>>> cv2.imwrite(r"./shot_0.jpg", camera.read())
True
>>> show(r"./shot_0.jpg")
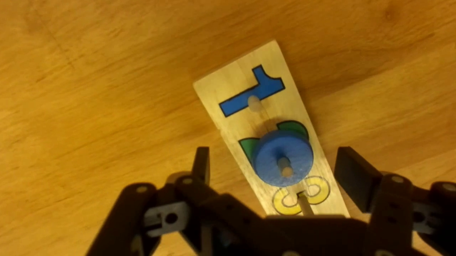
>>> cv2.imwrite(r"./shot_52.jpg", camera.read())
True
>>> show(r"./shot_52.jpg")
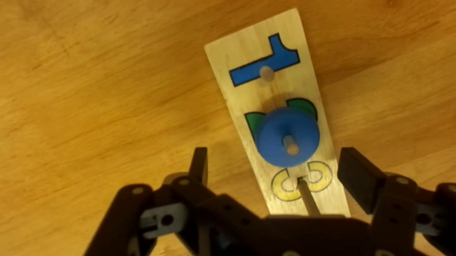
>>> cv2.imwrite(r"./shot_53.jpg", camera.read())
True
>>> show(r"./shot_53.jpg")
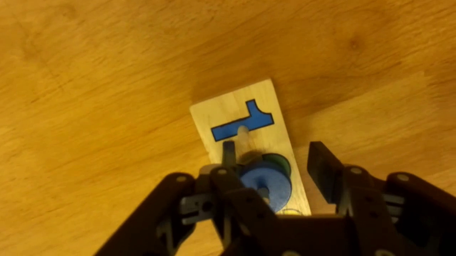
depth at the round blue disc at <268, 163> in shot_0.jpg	16.3 cm.
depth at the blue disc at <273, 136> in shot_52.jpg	16.2 cm.
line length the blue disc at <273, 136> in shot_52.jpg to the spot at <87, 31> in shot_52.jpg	12.6 cm.
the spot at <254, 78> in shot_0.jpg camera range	15.9 cm.
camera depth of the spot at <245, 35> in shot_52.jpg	15.2 cm.
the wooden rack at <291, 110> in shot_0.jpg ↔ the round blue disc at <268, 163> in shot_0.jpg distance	3.7 cm.
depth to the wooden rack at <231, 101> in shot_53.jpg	16.8 cm.
